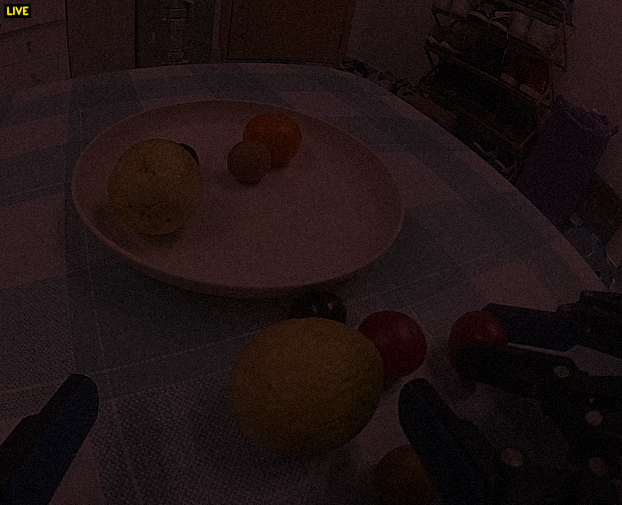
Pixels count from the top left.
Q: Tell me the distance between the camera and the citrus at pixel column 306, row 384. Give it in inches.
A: Somewhere near 4 inches.
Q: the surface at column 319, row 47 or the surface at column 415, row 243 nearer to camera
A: The surface at column 415, row 243 is nearer the lens.
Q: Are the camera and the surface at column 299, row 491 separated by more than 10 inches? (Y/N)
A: N
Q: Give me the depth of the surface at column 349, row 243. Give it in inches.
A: It's roughly 9 inches from the lens.
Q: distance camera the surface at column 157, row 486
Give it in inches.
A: It's roughly 4 inches from the lens.
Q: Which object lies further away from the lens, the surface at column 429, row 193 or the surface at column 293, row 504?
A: The surface at column 429, row 193.
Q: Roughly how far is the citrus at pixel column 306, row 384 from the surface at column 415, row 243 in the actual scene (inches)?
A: It comes to 7 inches.
